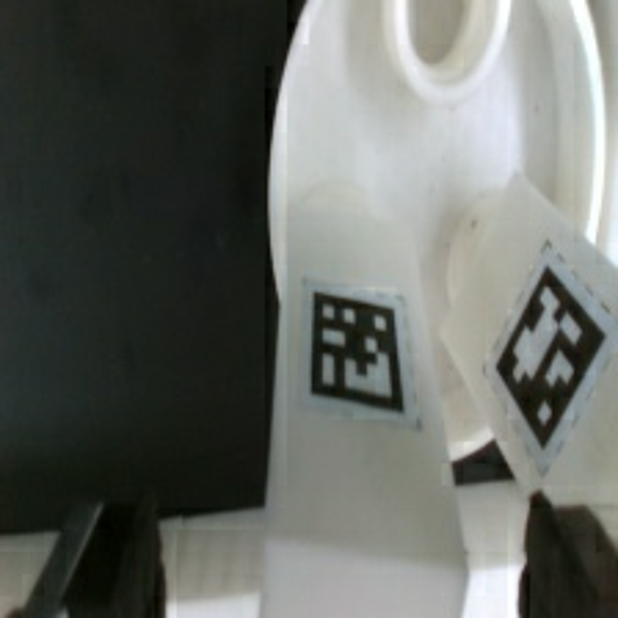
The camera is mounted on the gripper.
**how far between pixel 478,310 and the leaning leg near 553,346
(A) 2.6 centimeters (B) 1.3 centimeters**
(A) 2.6 centimeters

**Compute the norm of the vector from the upright leg near 360,387 to pixel 360,423. In centimetres, please.**
0.6 centimeters.

**For my depth test, please say which of the upright leg near 360,387 and pixel 478,310 is the farther object.
(A) the upright leg near 360,387 (B) pixel 478,310**
(B) pixel 478,310

